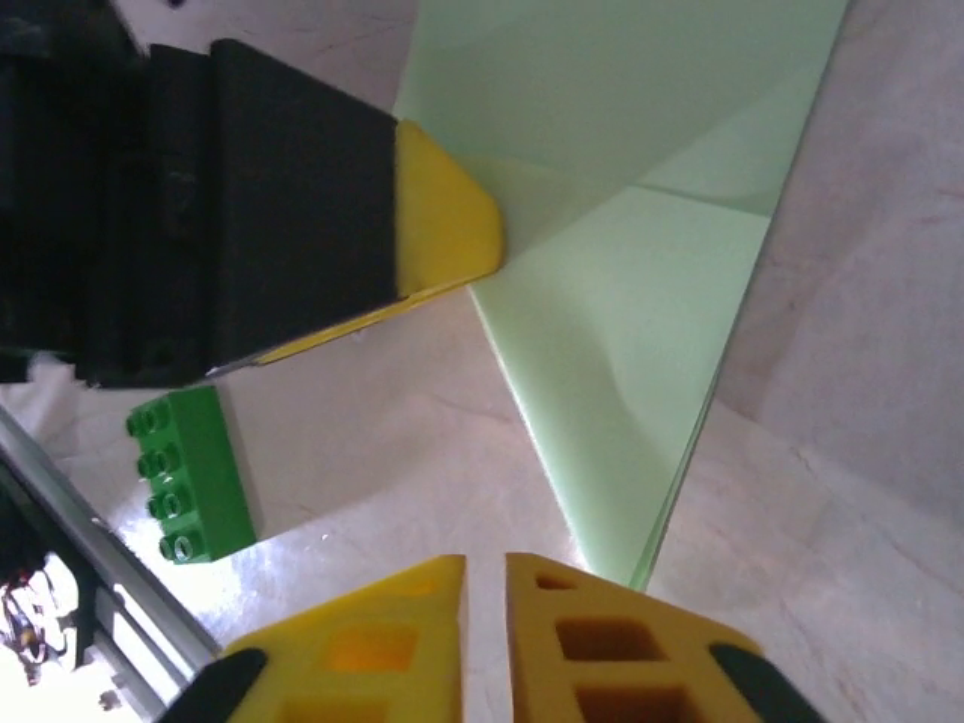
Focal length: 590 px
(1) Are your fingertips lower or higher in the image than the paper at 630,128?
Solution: Lower
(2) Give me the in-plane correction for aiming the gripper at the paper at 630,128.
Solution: 3.1 centimetres to the right, then 6.2 centimetres up
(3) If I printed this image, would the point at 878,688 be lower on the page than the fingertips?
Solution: Yep
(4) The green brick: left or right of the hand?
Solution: Left
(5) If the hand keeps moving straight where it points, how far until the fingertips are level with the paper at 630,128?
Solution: Approximately 6.6 centimetres
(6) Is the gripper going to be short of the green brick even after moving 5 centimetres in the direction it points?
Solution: Yep
